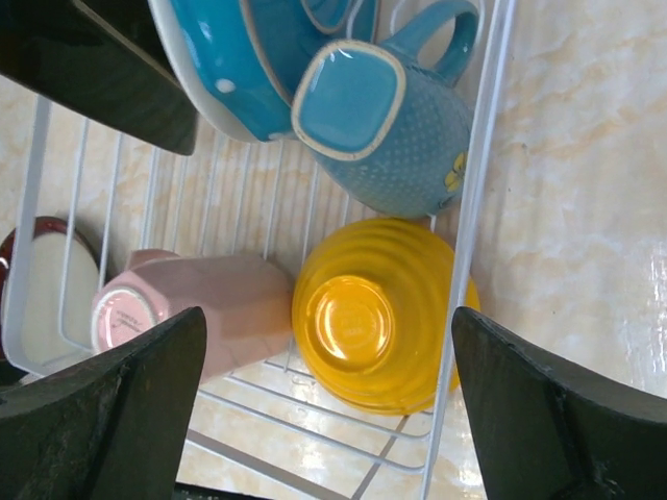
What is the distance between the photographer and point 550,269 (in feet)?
0.892

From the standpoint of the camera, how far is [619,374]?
0.832 ft

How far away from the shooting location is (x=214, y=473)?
37.6 cm

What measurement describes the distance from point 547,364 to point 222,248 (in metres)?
0.319

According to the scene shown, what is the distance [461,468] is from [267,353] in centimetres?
14.7

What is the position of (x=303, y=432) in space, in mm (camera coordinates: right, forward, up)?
(-22, 338, -138)

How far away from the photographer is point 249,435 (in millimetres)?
362

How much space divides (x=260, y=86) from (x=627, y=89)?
0.213m

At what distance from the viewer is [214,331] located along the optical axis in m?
0.248

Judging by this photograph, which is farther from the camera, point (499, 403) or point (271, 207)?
point (271, 207)

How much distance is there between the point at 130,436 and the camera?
3.68 inches

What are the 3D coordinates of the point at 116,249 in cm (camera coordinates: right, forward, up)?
(-21.0, 43.7, 0.0)

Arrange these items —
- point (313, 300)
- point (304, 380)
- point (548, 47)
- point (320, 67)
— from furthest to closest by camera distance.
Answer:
point (304, 380), point (548, 47), point (313, 300), point (320, 67)

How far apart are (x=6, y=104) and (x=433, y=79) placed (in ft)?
1.780

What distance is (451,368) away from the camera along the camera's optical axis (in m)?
0.249

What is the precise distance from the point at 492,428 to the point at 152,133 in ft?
0.866

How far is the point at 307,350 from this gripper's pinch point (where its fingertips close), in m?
0.129

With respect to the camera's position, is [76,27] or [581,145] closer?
[76,27]

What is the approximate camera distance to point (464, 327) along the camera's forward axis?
13.4 centimetres

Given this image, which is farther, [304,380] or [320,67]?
[304,380]

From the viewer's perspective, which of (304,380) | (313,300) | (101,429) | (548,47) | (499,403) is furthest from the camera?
(304,380)

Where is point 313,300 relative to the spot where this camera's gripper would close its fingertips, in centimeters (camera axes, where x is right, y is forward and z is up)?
(-1.0, 10.7, -0.7)

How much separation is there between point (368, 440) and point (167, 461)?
0.230m

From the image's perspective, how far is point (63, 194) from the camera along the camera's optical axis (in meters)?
0.476

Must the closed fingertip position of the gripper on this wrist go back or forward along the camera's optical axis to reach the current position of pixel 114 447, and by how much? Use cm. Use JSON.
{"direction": "back", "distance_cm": 6.3}

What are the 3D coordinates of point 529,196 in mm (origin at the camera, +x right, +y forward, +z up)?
(123, 279, 33)

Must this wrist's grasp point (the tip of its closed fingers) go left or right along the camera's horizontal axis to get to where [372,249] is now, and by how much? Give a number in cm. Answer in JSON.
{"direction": "right", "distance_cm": 2.4}
